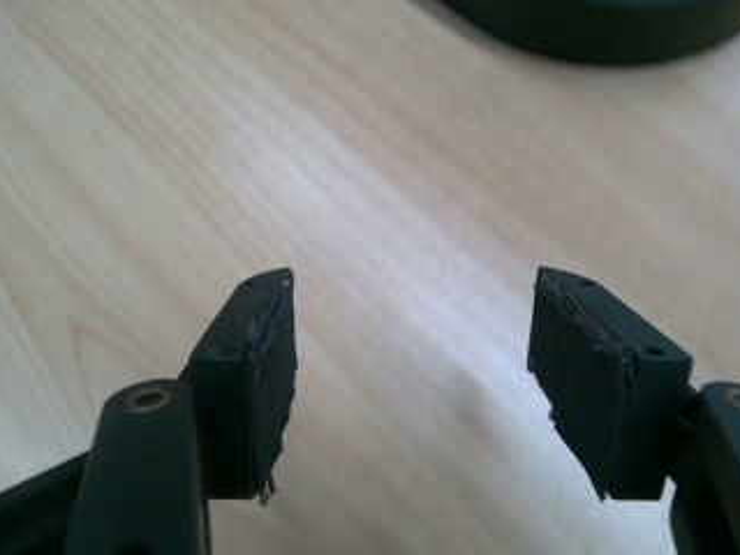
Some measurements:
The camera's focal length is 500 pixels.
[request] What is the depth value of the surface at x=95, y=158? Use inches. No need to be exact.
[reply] Estimated at 7 in.
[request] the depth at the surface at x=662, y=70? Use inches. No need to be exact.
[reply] 7 in.
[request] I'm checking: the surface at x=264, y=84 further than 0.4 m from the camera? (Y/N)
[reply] N
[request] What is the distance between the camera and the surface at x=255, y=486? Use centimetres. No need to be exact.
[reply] It's roughly 7 cm from the lens.
